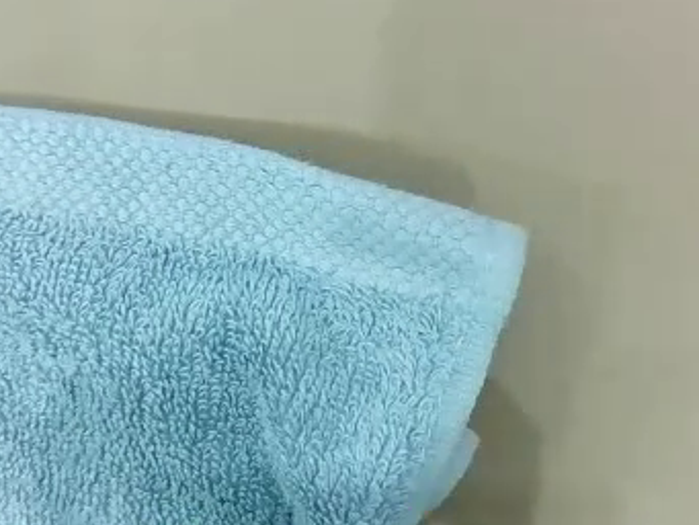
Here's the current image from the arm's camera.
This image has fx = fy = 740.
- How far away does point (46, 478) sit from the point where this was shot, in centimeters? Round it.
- 14 centimeters
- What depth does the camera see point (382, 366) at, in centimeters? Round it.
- 12 centimeters
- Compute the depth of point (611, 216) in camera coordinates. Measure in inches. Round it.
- 5 inches
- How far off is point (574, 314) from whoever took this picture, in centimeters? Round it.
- 13 centimeters
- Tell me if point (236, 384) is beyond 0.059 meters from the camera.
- yes
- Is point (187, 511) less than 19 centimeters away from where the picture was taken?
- yes
